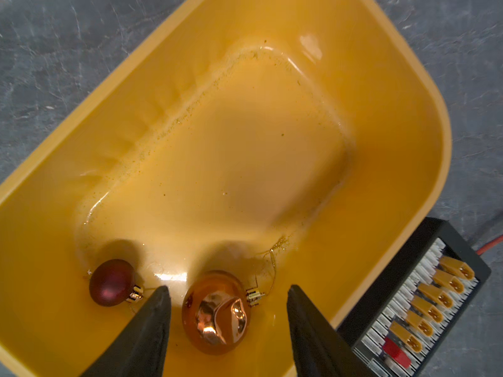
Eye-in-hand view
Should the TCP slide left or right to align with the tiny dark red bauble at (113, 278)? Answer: Left
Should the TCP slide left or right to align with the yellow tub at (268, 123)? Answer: Right
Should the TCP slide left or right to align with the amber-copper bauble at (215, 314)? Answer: Left
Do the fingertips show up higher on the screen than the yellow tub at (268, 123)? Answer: No
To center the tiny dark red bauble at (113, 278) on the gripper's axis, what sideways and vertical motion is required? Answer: 7.9 cm left, then 2.8 cm down
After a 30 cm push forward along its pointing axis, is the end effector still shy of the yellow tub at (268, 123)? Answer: No
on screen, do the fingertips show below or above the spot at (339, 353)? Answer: Above
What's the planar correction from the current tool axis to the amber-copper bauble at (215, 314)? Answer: 1.0 cm left, then 4.0 cm down
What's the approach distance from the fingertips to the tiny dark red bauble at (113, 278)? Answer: 3.6 cm
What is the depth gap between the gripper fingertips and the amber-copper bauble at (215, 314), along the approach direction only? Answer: 2.1 cm
